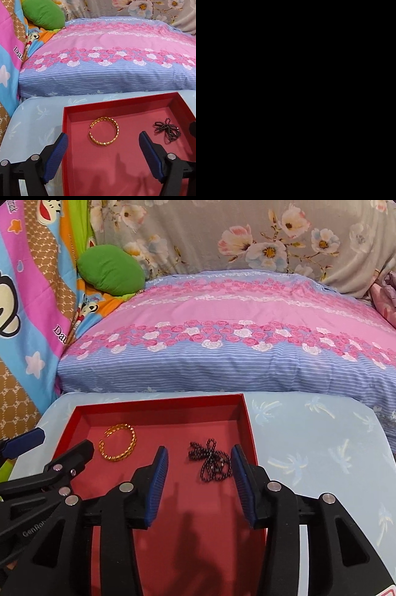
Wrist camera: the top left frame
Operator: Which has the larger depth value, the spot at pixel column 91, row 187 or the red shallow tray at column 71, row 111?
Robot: The red shallow tray at column 71, row 111
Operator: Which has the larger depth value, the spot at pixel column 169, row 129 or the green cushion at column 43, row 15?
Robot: The green cushion at column 43, row 15
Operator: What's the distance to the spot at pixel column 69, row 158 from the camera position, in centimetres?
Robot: About 16.8 centimetres
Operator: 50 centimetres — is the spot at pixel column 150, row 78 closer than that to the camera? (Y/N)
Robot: Y
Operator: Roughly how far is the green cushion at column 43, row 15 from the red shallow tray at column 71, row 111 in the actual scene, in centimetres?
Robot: About 65.3 centimetres
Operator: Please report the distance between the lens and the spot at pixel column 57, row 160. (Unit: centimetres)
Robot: About 8.3 centimetres
